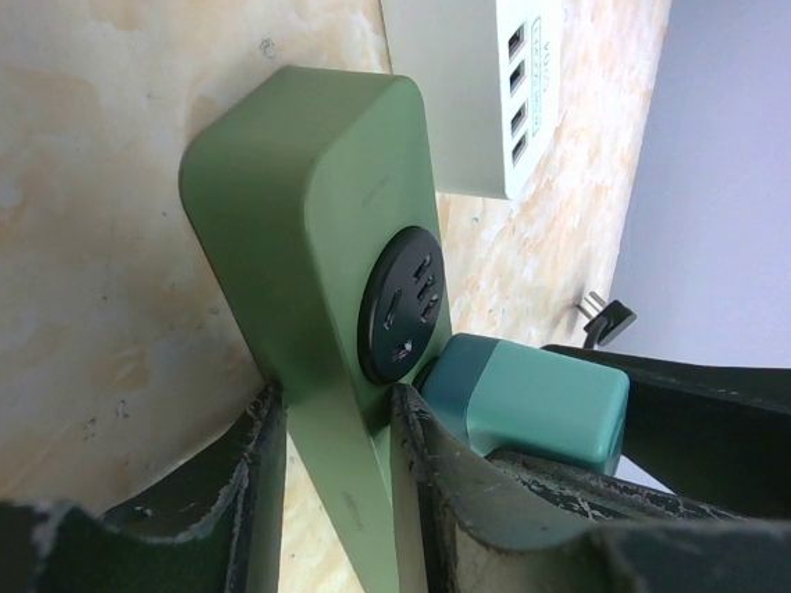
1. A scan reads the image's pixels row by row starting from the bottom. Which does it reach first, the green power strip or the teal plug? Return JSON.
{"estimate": "the teal plug"}
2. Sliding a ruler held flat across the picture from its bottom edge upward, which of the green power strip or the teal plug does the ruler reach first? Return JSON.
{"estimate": "the teal plug"}
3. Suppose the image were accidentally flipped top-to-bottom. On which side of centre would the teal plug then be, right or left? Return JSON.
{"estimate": "right"}
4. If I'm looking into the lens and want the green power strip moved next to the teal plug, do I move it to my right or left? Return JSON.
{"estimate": "left"}
